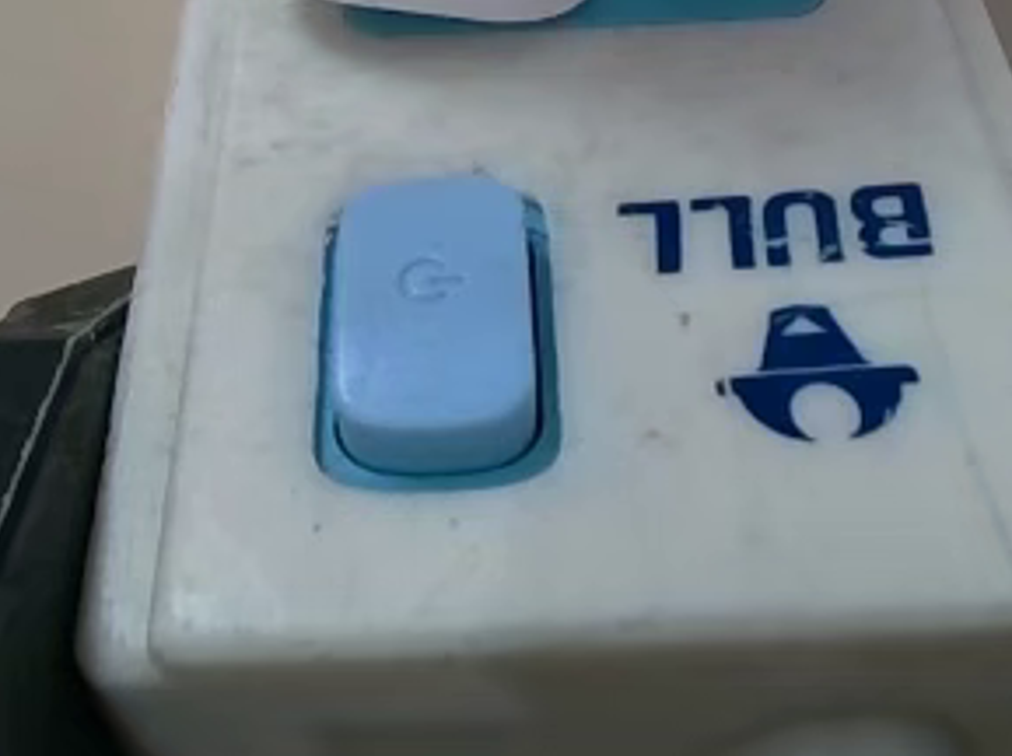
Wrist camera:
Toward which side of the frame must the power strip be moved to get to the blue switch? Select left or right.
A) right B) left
B
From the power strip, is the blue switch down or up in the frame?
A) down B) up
B
